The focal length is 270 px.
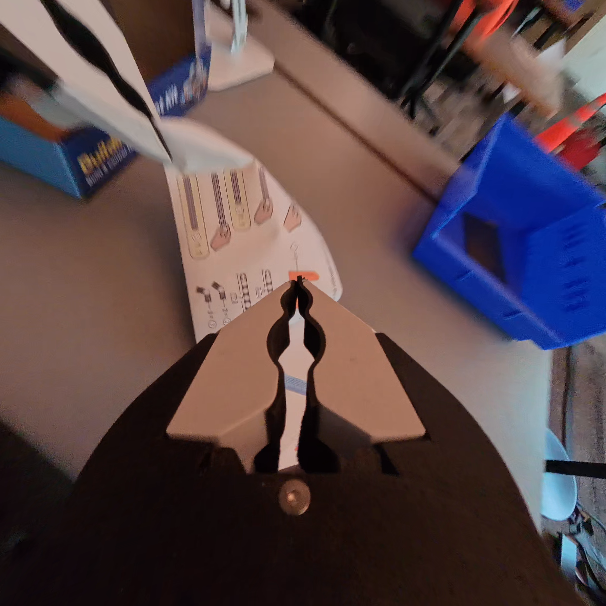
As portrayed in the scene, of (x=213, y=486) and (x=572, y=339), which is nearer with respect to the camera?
(x=213, y=486)

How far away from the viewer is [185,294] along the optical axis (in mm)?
233

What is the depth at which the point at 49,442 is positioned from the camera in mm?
161

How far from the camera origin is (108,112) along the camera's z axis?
15.4 cm

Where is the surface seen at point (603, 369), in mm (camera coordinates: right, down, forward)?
(1885, 421, 1756)

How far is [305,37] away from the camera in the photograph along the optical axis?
1.728 feet

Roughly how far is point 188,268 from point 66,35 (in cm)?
13.7

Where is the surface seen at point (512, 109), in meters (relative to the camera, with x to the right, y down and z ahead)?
(1.110, -1.028, 1.506)

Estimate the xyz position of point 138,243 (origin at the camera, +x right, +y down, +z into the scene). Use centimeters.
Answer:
(-14.5, -5.2, 23.6)

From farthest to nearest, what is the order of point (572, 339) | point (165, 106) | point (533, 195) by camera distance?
point (533, 195) → point (572, 339) → point (165, 106)

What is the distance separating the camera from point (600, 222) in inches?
16.23

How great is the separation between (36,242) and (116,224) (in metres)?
0.056

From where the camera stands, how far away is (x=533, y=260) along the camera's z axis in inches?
18.11

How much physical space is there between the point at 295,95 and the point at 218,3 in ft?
0.705

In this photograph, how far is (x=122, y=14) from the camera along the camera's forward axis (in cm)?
29.8

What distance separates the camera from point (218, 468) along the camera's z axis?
0.182ft

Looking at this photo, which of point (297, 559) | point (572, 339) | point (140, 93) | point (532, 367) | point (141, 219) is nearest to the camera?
point (297, 559)

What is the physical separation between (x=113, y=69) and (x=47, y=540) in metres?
0.255

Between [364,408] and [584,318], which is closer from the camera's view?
[364,408]

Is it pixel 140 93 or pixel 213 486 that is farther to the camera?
pixel 140 93

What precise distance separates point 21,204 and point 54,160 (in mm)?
51

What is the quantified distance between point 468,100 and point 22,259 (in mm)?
4047

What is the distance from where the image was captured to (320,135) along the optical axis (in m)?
0.409
